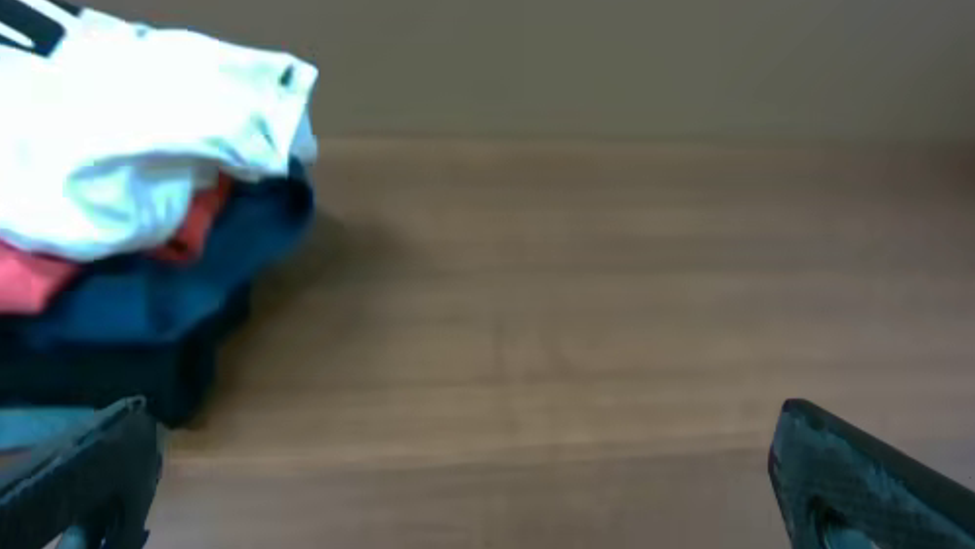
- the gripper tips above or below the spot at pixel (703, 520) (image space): above
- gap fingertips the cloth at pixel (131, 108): 0.247 metres
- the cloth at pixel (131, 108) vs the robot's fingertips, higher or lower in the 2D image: higher
